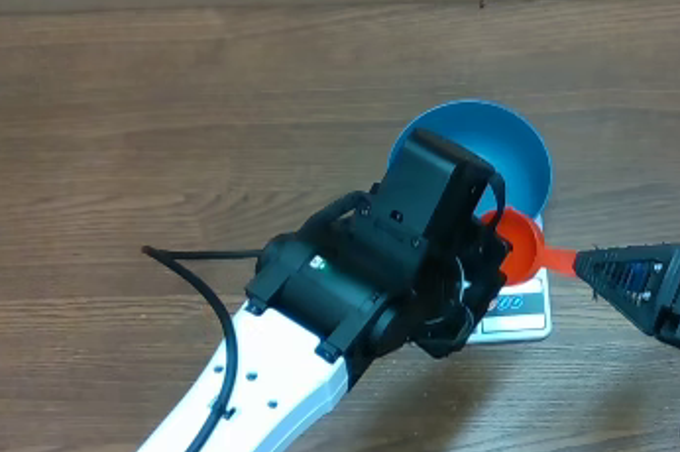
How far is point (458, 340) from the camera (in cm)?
65.7
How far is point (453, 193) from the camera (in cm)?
53.5
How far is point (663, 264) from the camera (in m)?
0.62
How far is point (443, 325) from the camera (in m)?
0.65
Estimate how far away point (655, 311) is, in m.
0.62
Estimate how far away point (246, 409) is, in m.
0.44
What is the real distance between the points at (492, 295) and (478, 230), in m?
0.05
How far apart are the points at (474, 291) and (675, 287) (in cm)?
13.9
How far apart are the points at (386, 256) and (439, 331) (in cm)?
13.6
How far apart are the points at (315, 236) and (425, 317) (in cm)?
12.6
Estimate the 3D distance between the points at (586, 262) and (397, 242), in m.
0.19
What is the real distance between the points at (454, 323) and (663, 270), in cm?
15.2
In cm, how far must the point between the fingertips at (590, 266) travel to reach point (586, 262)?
2.9
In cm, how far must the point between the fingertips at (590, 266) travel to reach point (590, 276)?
3.3
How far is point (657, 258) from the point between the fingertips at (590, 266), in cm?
7.2
